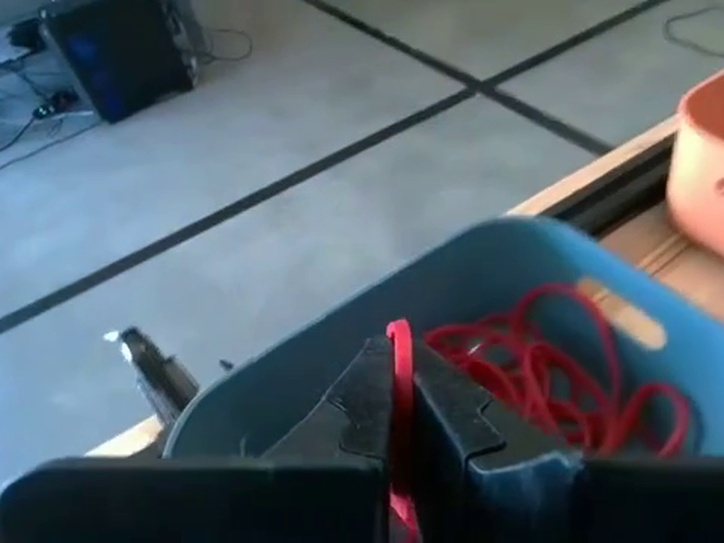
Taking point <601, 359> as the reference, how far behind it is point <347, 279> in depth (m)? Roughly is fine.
1.2
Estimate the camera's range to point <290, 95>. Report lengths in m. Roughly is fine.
2.2
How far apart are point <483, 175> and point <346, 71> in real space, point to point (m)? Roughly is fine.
1.0
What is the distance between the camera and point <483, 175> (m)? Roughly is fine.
1.6
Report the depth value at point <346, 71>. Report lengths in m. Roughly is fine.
2.3
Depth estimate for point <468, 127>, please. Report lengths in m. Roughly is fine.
1.8
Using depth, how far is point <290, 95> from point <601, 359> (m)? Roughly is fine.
2.2
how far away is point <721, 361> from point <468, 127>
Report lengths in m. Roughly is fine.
1.8
